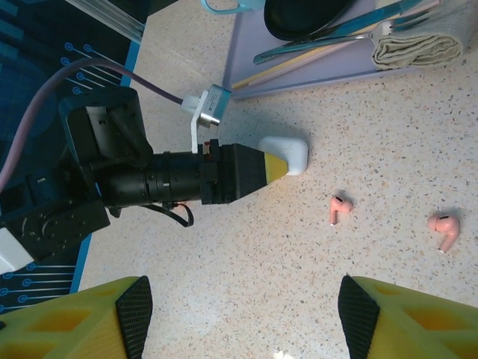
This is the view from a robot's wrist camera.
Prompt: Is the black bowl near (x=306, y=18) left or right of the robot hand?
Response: right

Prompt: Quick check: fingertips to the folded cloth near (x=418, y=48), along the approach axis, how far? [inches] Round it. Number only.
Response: 8

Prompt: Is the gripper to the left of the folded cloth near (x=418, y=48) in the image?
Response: yep

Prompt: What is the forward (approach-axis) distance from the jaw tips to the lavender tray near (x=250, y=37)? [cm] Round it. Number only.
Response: 44

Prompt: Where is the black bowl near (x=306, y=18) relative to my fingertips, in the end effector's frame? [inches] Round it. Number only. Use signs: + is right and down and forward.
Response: 3, -4, 15

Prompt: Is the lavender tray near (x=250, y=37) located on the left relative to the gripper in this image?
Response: nope

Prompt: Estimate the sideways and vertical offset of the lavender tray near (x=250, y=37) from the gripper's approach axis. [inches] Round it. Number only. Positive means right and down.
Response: 1, -3

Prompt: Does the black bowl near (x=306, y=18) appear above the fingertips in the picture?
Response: yep

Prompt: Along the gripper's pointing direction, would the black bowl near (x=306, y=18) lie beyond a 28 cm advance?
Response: yep

